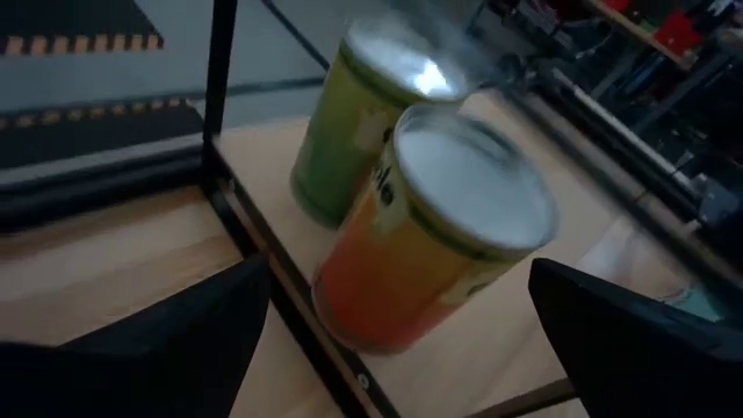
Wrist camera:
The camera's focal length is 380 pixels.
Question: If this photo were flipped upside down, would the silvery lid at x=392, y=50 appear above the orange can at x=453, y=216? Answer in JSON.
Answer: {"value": "no"}

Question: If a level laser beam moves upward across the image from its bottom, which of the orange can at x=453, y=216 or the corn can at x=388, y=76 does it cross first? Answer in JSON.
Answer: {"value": "the orange can"}

